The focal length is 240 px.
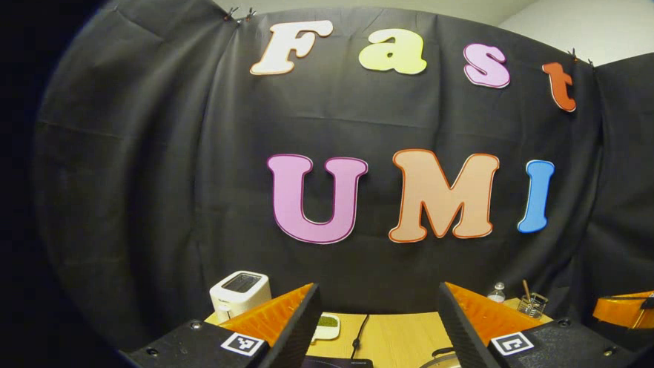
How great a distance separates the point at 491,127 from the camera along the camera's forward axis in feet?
1.951

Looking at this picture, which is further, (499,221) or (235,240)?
(235,240)

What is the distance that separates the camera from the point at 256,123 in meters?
0.736

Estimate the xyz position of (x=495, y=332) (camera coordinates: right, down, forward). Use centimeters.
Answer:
(6.4, 7.3, 6.1)

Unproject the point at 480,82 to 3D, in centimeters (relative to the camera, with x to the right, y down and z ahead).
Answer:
(48.9, -39.1, 60.0)

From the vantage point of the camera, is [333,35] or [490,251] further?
[333,35]

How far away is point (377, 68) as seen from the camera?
673mm

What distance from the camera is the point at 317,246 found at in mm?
701

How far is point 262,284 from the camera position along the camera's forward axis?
0.641 metres

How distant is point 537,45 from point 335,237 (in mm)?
1203

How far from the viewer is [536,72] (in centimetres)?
54.4

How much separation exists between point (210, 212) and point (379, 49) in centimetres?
85.2

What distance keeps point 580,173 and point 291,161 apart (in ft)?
3.534

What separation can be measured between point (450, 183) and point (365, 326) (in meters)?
0.575

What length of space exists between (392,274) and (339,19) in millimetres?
1047

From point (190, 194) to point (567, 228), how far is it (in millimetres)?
1433

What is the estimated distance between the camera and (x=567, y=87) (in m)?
0.509

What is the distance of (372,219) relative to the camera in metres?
0.671

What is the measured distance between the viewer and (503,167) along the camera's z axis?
0.591 m

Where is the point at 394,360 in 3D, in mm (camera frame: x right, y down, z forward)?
(134, 519, 433)

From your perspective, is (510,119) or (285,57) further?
(285,57)
